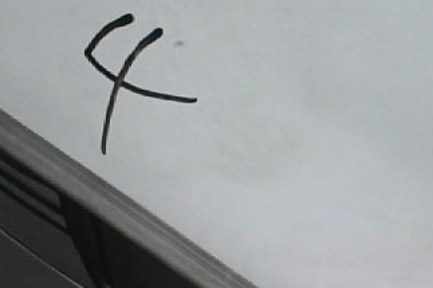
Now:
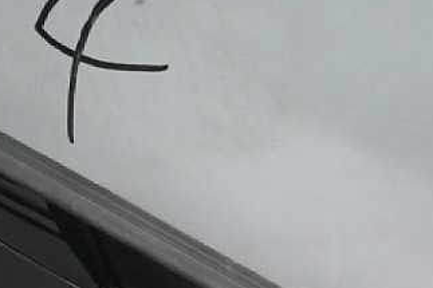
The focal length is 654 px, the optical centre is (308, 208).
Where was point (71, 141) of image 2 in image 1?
[103, 153]
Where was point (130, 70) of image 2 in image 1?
[163, 98]
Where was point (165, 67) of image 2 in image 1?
[194, 100]
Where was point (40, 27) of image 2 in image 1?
[89, 53]
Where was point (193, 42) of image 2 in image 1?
[221, 82]
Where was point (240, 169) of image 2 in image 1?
[249, 193]
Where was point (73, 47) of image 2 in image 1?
[115, 73]
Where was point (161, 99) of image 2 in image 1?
[187, 126]
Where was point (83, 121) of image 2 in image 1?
[116, 136]
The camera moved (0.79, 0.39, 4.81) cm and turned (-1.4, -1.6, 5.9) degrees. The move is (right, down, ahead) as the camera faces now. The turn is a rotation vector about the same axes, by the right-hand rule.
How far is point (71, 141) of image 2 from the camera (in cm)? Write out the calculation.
Same point in image 1: (103, 153)
Lens distortion: small
With the camera's turn undone = (103, 153) rotated by (1.4, 1.6, -5.9) degrees = (117, 158)
Disparity in x = 117 - 71 = 46 px
Pixels from centre = 117 - 308 = -191 px
Depth = (focal length × move right - pixels from centre × move ahead) / disparity = (654 × 0.79 - (-191) × 4.81) / 46 = (516.66 - (-918.71)) / 46 = 1435.37 / 46 = 31.2 cm
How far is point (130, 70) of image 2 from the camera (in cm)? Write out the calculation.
Same point in image 1: (163, 98)
Lens distortion: small
With the camera's turn undone = (163, 98) rotated by (1.4, 1.6, -5.9) degrees = (170, 97)
Disparity in x = 170 - 130 = 40 px
Pixels from centre = 170 - 308 = -138 px
Depth = (focal length × move right - pixels from centre × move ahead) / disparity = (654 × 0.79 - (-138) × 4.81) / 40 = (516.66 - (-663.78)) / 40 = 1180.44 / 40 = 29.5 cm
